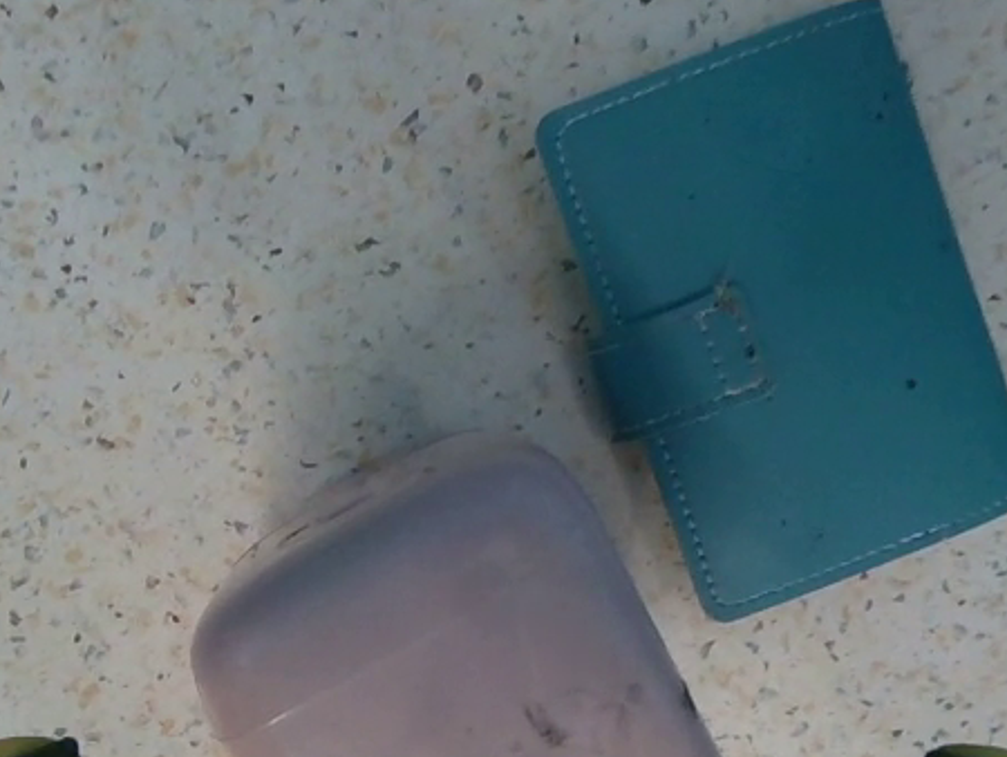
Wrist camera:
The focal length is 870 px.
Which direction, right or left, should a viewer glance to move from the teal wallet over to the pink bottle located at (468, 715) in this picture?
left
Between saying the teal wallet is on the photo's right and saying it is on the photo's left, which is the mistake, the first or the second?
the second
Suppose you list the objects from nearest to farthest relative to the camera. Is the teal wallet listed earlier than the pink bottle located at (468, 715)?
no
